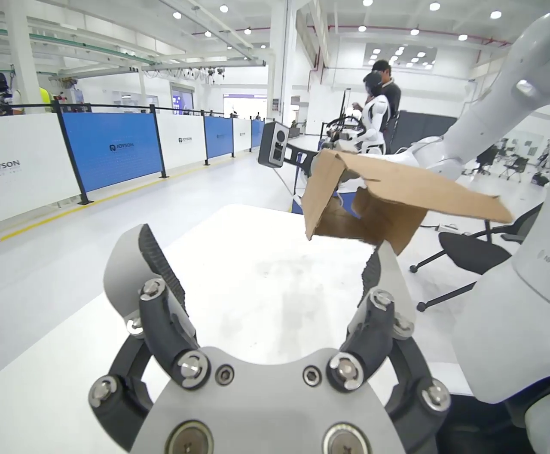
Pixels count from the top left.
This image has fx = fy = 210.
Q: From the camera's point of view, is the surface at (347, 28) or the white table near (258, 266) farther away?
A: The surface at (347, 28).
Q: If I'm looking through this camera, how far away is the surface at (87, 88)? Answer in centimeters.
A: 414.9 cm.
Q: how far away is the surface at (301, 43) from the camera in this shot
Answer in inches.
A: 229.4 in.
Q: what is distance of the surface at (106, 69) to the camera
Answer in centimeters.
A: 441.8 cm.
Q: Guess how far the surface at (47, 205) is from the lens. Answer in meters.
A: 2.213 m.
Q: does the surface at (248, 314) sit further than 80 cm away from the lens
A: No.
